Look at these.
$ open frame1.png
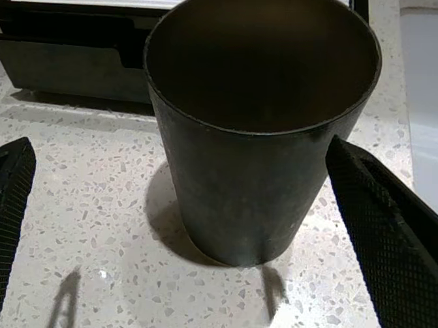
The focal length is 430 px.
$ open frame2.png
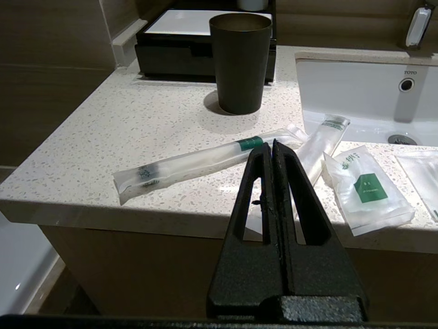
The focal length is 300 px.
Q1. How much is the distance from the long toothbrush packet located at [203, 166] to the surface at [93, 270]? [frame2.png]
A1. 20.3 centimetres

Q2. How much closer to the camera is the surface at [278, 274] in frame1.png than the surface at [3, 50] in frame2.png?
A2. 33.4 centimetres

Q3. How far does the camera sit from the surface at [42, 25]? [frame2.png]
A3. 50.5 centimetres

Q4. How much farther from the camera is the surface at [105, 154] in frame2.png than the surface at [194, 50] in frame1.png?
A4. 18.2 centimetres

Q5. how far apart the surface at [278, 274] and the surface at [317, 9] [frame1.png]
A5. 12.3 centimetres

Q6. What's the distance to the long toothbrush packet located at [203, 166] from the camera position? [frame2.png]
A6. 32.5 centimetres

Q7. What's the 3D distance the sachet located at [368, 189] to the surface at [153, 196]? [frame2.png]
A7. 20.8 centimetres

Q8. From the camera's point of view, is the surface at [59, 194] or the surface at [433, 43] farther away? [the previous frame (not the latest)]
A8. the surface at [433, 43]

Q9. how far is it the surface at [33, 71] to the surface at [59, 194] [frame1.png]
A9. 8.4 centimetres

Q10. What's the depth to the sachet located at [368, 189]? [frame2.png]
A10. 27.3 centimetres

